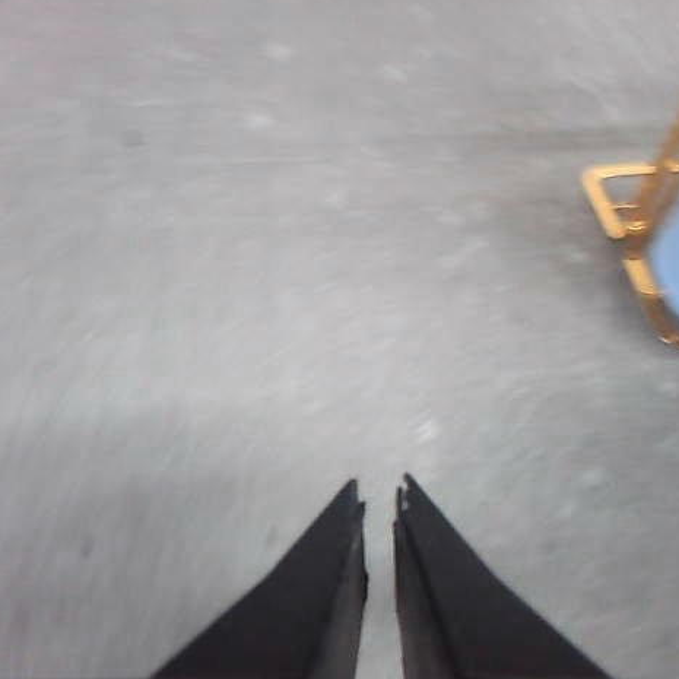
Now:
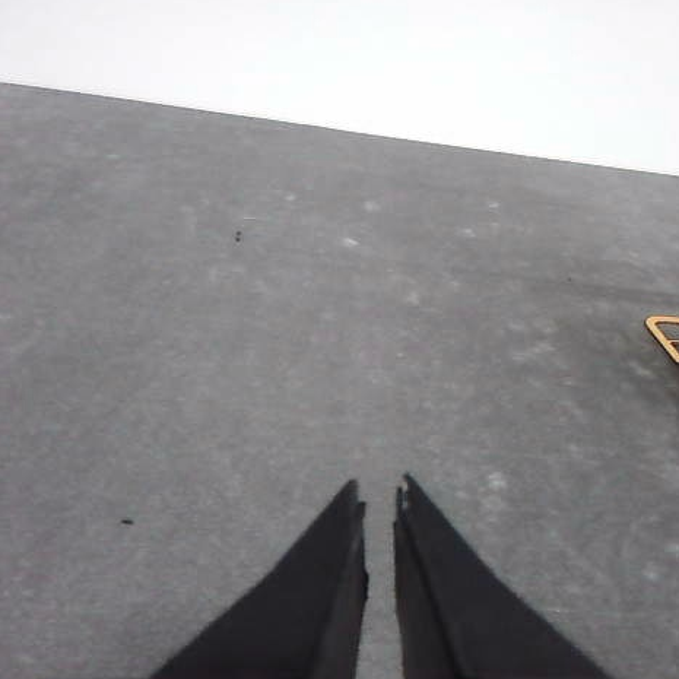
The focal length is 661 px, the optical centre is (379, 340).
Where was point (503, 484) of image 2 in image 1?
[433, 434]
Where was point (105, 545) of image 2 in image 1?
[75, 583]
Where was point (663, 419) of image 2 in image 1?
[593, 318]
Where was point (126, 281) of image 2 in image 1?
[23, 240]
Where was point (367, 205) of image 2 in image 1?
[275, 49]
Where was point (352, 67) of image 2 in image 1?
out of view
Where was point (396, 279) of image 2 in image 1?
[317, 172]
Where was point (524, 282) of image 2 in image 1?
[458, 146]
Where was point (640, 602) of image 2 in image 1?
[554, 543]
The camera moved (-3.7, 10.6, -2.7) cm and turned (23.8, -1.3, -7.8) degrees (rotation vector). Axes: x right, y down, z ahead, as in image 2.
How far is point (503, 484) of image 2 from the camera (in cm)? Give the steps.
Match in image 1: (433, 434)
Lens distortion: small
Corrected for the turn = (433, 434) rotated by (-23.8, 1.3, 7.8) degrees = (422, 760)
Shift in y = 760 − 484 = 276 px
Pixels from centre = 760 − 340 = 420 px
Depth = (focal length × move down − pixels from centre × move ahead) ÷ shift = (661 × 10.6 − 420 × (-2.7)) ÷ 276 = (7006.6 − (-1134)) ÷ 276 = 8140.6 ÷ 276 = 29.5 cm
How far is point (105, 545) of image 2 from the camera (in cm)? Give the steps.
Match in image 1: (75, 583)
Lens distortion: small
Corrected for the turn = (75, 583) rotated by (-23.8, 1.3, 7.8) degrees = (-49, 907)
Shift in y = 907 − 545 = 362 px
Pixels from centre = 907 − 340 = 567 px
Depth = (focal length × move down − pixels from centre × move ahead) ÷ shift = (661 × 10.6 − 567 × (-2.7)) ÷ 362 = (7006.6 − (-1530.9)) ÷ 362 = 8537.5 ÷ 362 = 23.6 cm
